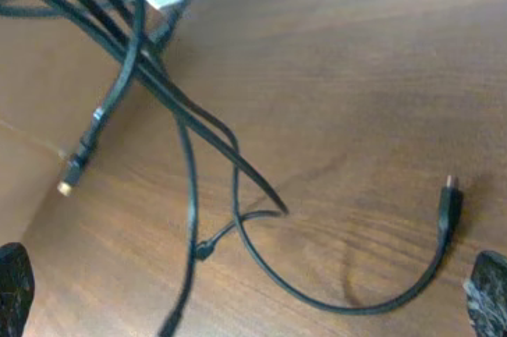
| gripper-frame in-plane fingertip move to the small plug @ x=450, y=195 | right 15.3 cm; down 13.5 cm |
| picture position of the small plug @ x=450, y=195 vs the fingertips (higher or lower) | higher |
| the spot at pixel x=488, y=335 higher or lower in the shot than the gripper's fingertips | lower |
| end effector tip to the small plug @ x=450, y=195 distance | 30.3 cm |
